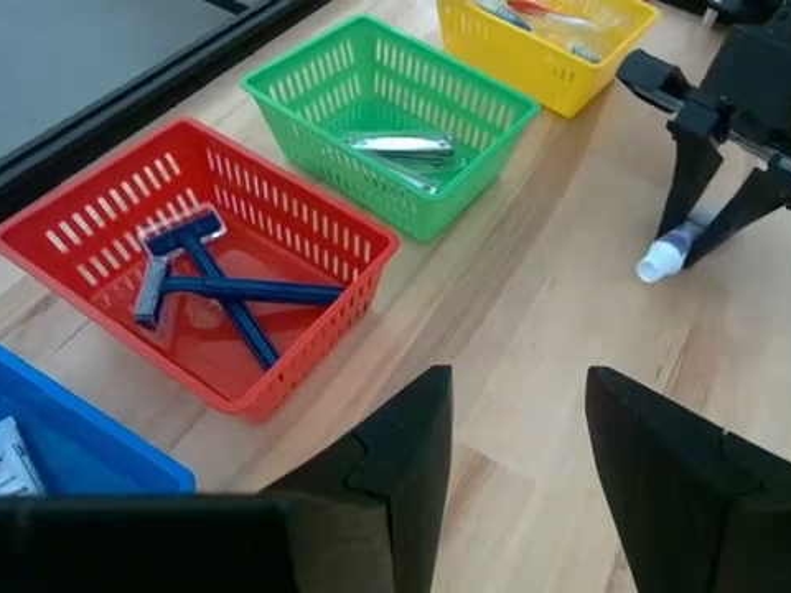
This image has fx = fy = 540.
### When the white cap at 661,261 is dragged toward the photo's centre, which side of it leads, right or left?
left

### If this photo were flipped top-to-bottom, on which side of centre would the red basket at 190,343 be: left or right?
left

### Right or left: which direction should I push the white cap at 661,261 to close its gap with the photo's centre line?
left

